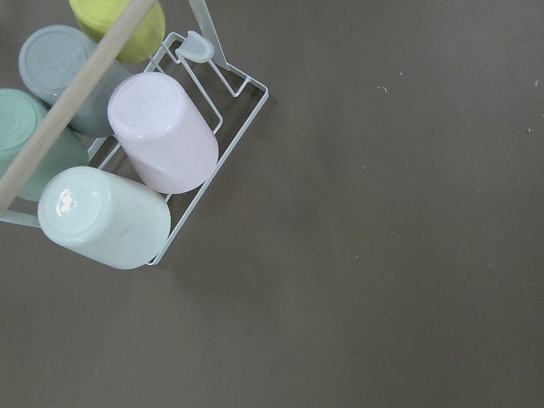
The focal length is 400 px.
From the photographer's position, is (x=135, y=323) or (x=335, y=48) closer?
(x=135, y=323)

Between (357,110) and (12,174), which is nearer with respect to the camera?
(12,174)

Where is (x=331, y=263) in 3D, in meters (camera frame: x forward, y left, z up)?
(0.404, -0.060, -0.058)

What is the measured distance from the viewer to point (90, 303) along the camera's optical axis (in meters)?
0.408

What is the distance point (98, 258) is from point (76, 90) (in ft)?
0.395

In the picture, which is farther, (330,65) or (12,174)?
(330,65)

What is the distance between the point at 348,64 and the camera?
1.416ft

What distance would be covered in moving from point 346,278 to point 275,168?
0.443ft

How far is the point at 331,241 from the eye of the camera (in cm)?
40.7

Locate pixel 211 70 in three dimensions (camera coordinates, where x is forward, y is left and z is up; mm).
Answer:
(435, 67, 149)

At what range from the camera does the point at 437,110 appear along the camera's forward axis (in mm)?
421

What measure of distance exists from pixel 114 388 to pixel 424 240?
34.7 cm

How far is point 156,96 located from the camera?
27.6 cm

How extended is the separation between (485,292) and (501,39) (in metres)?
0.273

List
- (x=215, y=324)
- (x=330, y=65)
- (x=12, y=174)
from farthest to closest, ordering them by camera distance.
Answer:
1. (x=330, y=65)
2. (x=215, y=324)
3. (x=12, y=174)

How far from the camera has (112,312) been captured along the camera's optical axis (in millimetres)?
406

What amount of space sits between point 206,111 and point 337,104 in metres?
0.141

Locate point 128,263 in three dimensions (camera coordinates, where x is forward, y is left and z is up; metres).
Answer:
(0.314, 0.114, -0.045)

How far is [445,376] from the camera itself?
38.6cm

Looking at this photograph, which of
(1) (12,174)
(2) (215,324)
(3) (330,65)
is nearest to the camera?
(1) (12,174)

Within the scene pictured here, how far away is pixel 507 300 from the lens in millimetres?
393

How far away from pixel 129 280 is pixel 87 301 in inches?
1.91

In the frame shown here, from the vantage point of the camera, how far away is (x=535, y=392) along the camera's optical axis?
1.249 feet
